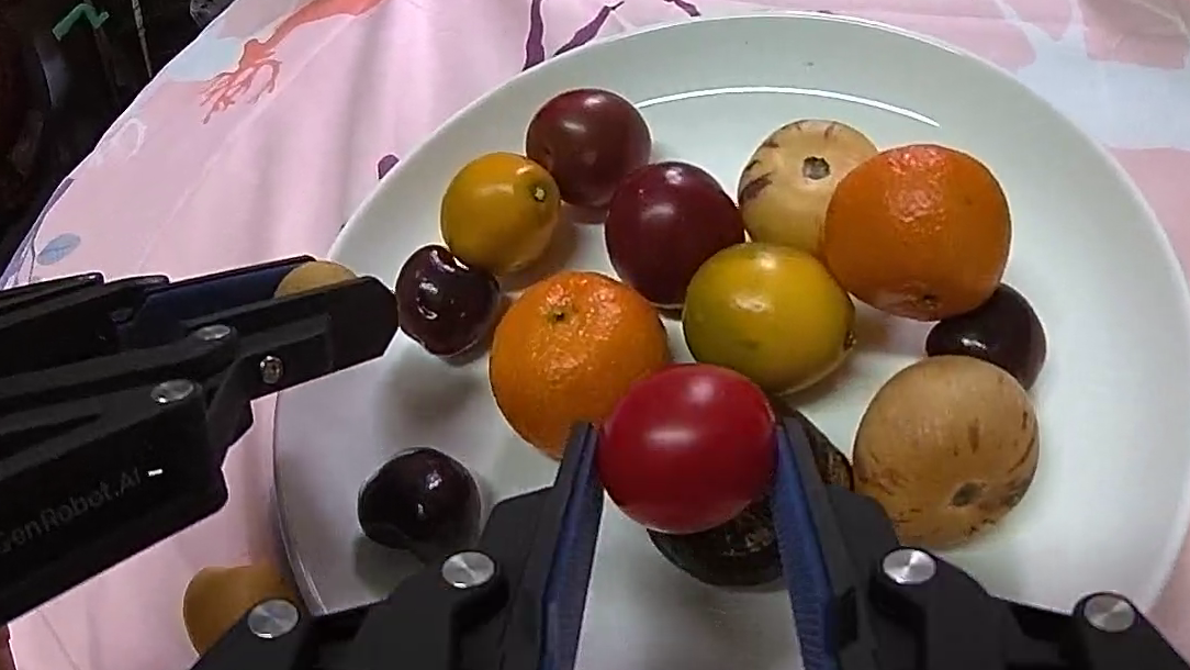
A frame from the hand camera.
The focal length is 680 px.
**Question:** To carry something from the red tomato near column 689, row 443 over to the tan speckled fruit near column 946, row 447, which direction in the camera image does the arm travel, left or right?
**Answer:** Right.

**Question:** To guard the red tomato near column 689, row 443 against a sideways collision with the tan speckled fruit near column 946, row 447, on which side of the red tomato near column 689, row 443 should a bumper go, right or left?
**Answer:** Right.

